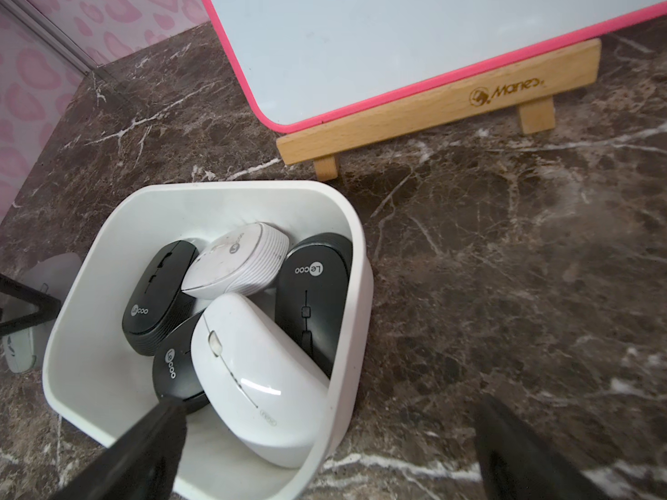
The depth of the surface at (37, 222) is 46.5cm.
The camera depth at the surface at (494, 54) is 18.2cm.
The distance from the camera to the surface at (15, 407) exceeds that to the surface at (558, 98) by 10.7cm.
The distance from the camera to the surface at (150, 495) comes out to 8.1cm.
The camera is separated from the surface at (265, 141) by 32.2cm.
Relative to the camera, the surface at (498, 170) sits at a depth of 21.6cm.
